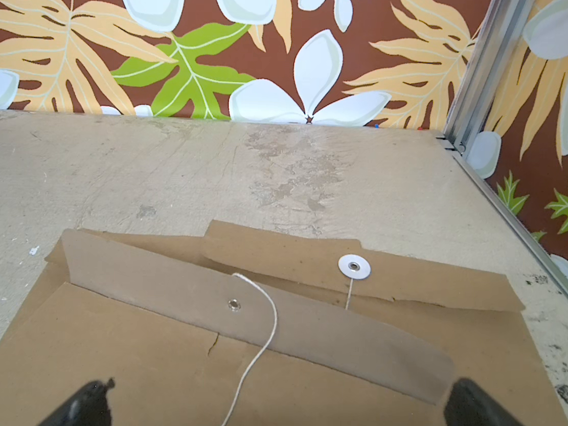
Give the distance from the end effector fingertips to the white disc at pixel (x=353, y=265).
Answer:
Approximately 18.2 cm.
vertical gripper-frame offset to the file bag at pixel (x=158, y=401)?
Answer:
Offset is 8.1 cm down.
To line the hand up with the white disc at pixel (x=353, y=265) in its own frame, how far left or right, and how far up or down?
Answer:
Move 5.8 cm right and 7.2 cm down.
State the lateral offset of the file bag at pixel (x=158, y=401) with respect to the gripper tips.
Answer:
Maybe 6.3 cm left.
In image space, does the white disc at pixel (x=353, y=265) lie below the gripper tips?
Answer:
No.
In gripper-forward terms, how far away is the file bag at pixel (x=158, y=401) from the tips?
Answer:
It's 5.7 cm.
